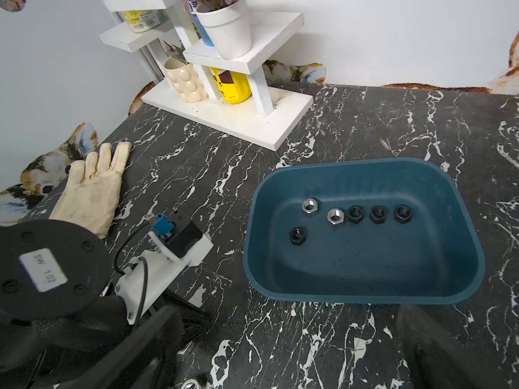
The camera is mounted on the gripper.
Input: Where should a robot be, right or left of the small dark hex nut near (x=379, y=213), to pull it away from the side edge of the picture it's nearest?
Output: left
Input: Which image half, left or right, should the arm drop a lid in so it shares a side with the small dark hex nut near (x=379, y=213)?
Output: right
